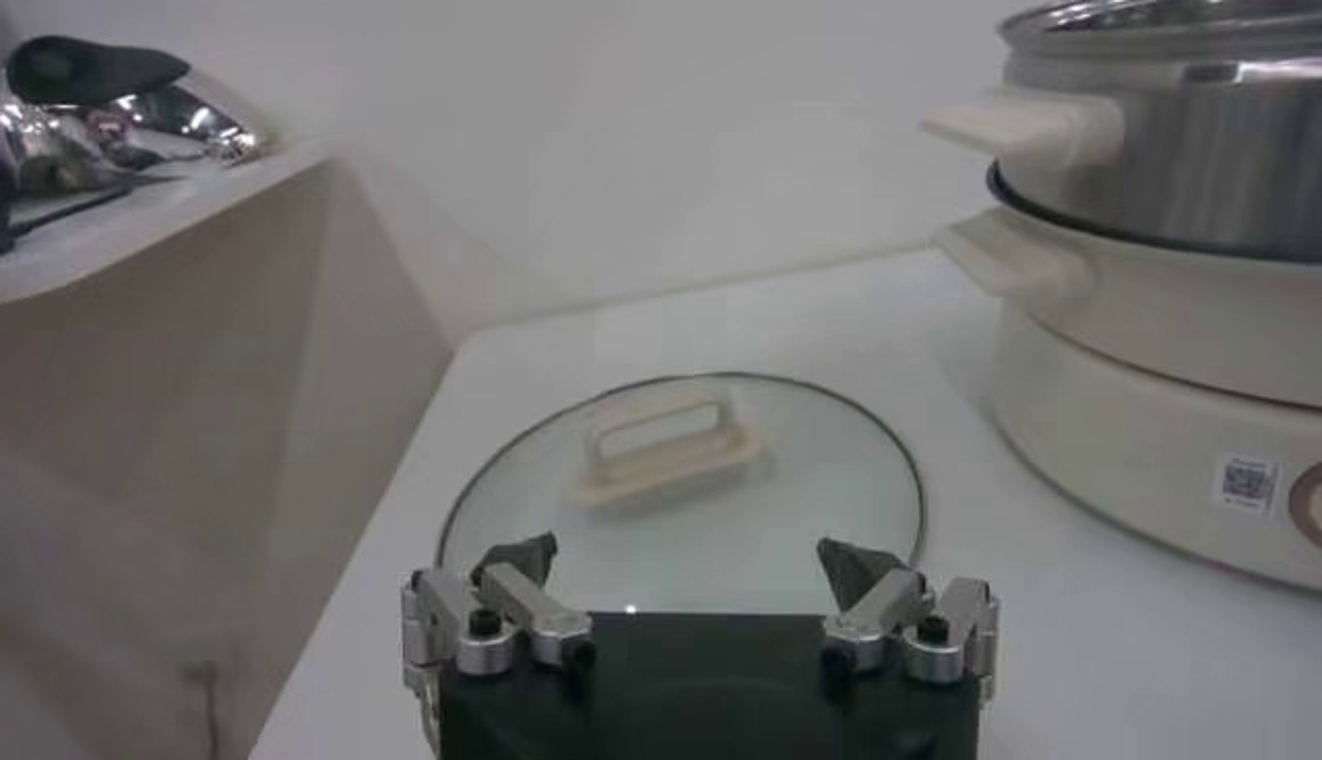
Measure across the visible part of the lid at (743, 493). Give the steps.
Actual size ~ 28.4 cm
Endpoints: (463, 493), (922, 493)
Size in pixels = 922 - 463 = 459 px
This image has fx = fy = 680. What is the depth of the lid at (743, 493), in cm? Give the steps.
Distance = focal length * actual size / size in pixels = 680 * 28.4 / 459 = 42.1 cm
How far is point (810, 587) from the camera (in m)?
0.334
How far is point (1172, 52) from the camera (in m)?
0.229
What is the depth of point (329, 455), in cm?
75.7
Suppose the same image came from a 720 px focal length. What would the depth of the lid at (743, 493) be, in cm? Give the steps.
Distance = focal length * actual size / size in pixels = 720 * 28.4 / 459 = 44.5 cm
